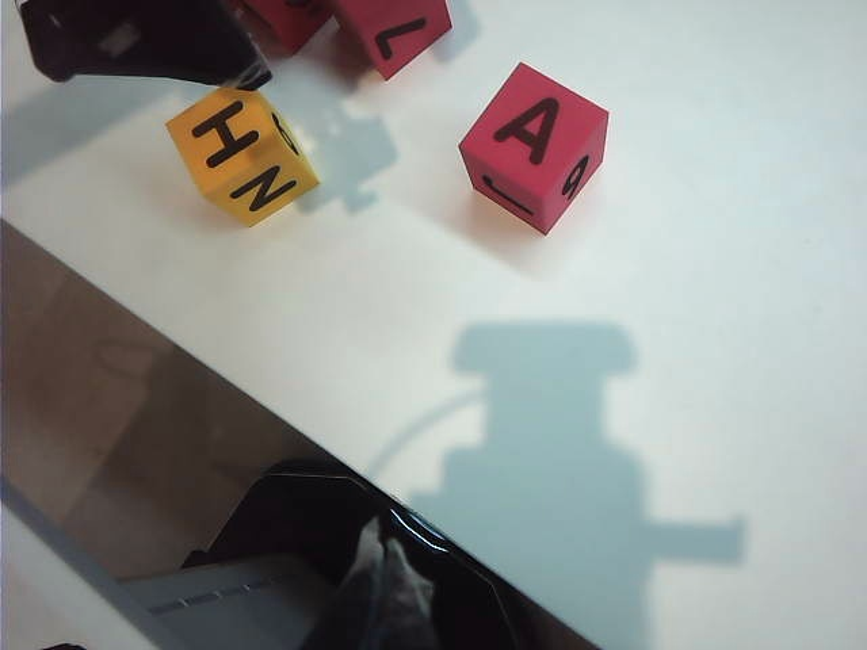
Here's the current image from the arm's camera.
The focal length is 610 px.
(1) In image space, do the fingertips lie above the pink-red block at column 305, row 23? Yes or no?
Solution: no
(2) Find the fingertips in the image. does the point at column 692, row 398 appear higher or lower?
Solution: higher
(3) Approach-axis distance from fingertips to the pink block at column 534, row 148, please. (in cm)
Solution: 22.4 cm
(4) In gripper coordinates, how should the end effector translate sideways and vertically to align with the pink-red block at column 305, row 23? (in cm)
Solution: 7.8 cm left and 4.1 cm up
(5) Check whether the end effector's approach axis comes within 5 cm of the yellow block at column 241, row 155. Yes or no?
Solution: no
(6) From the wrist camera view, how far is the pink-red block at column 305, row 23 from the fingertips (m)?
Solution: 0.352 m
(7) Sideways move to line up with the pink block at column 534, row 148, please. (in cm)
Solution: 4.7 cm right
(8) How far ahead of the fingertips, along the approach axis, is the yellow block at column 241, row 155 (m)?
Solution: 0.248 m
